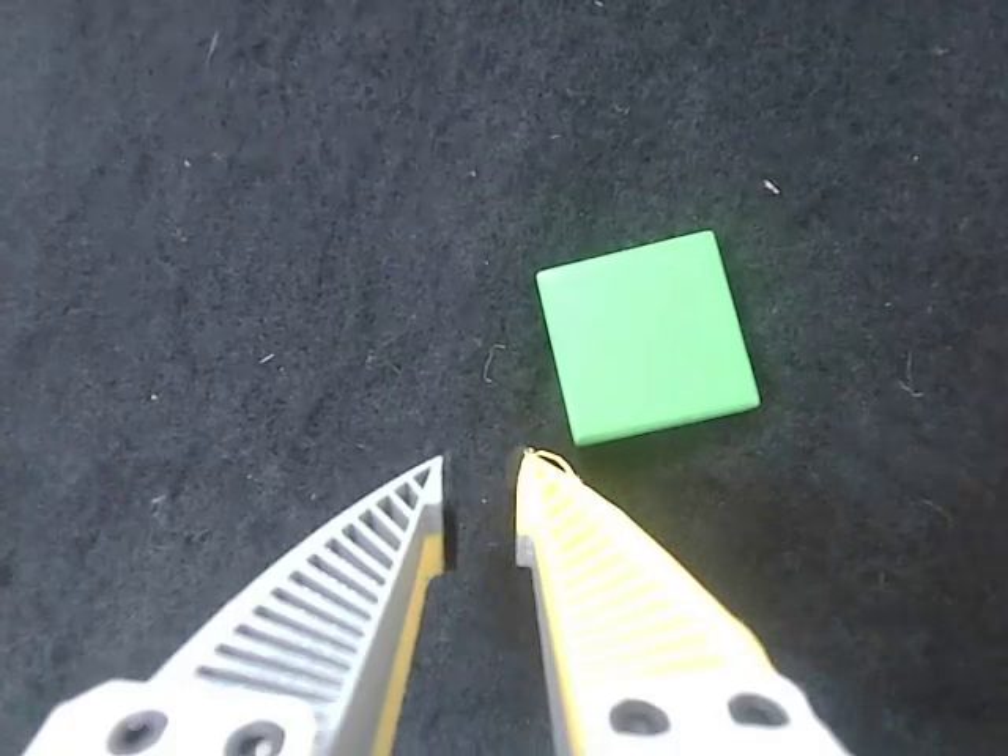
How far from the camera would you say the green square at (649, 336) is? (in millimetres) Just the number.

135

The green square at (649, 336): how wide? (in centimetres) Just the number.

3.5

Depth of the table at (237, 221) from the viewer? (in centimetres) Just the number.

16.2

